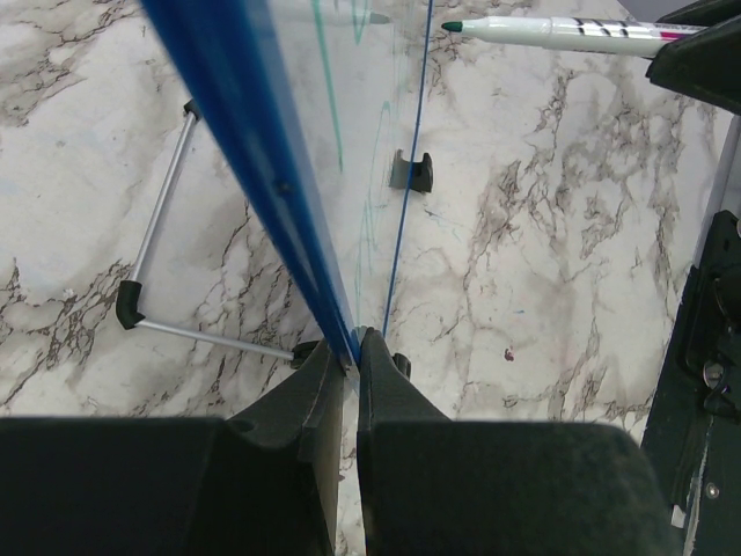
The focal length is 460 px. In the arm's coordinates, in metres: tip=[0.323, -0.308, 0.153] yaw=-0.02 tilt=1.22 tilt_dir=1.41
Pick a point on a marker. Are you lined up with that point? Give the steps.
Marker: at (554, 34)
Going straight down, the gripper lands at: (283, 382)
Gap right in the image ≈ 0.053 m
Gap up in the image ≈ 0.097 m
Image right, in the arm's axes = (cos(yaw), sin(yaw)) = (cos(-0.02), sin(-0.02)) = (1.000, -0.020)
Image up, in the arm's axes = (-sin(yaw), cos(yaw)) = (0.020, 1.000)
Move = gap right · image right + gap up · image up = 0.053 · (1.000, -0.020) + 0.097 · (0.020, 1.000) = (0.055, 0.096) m
Goal = tip + move = (0.323, -0.308) + (0.055, 0.096) = (0.378, -0.212) m
Length of the move = √(0.055² + 0.096²) = 0.111 m
Lined up (within 0.02 m)? 0.111 ≥ 0.02, so no
